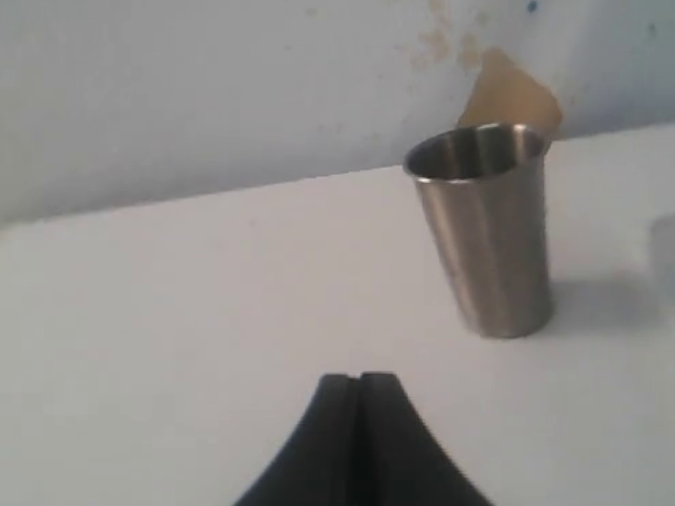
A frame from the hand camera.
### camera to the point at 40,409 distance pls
495 mm

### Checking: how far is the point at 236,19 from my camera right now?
725 mm

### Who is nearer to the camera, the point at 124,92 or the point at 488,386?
the point at 488,386

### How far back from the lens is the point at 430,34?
702 mm

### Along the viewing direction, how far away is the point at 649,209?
541 mm

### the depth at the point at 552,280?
483 mm

